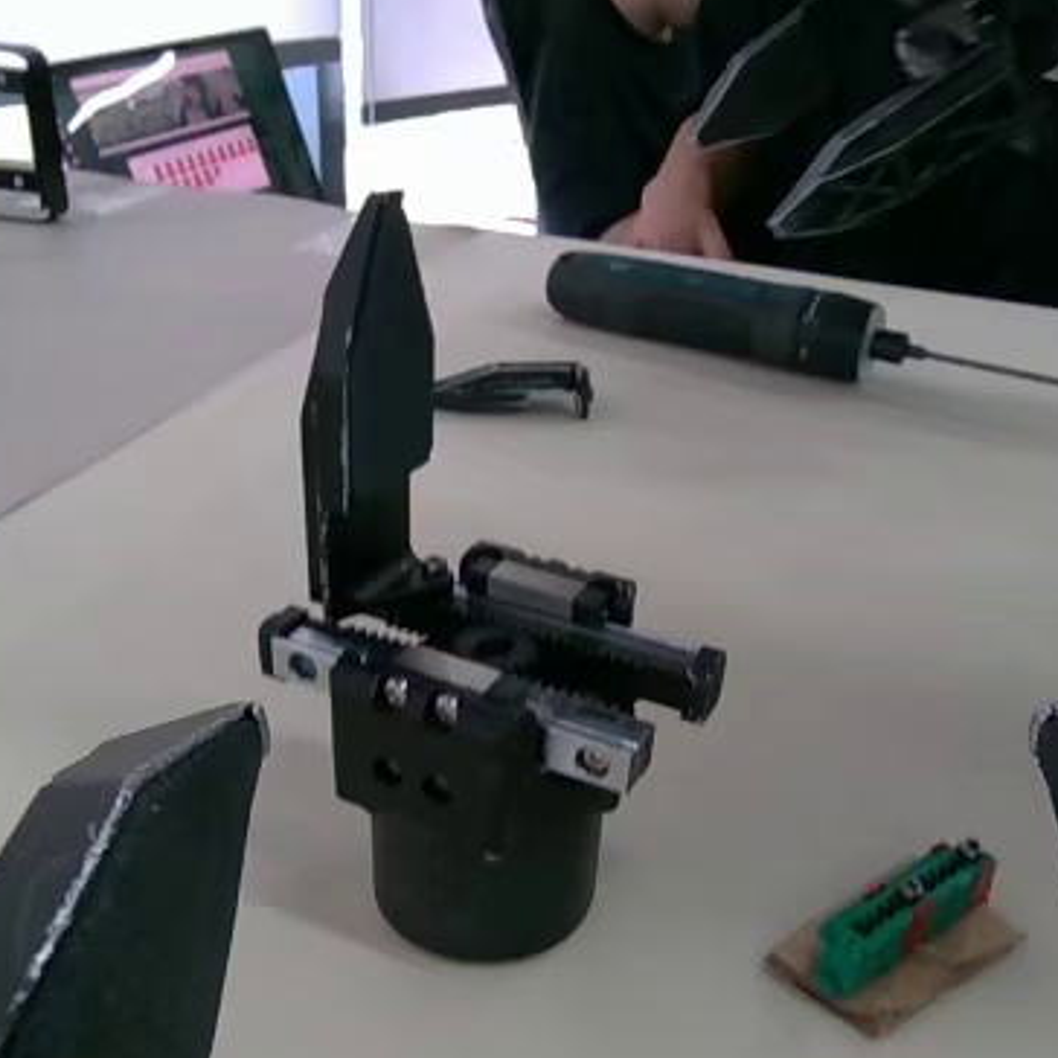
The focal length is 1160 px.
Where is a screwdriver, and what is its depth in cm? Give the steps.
Pixel: (722, 312)
Endpoints: (807, 374), (825, 291)
Span in pixels = √((825 − 807)² + (374 − 291)²) = 85 px
Physical span ≈ 3.9 cm
Distance from the camera = focal length × physical span / span in pixels = 1160 × 3.9 / 85 = 53.2 cm
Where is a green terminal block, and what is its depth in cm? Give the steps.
Pixel: (908, 908)
Endpoints: (879, 884), (921, 943)
Span in pixels = √((921 − 879)² + (943 − 884)²) = 72 px
Physical span ≈ 1.5 cm
Distance from the camera = focal length × physical span / span in pixels = 1160 × 1.5 / 72 = 24.2 cm
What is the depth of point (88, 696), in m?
0.31
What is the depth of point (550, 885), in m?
0.22
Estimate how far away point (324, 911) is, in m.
0.25
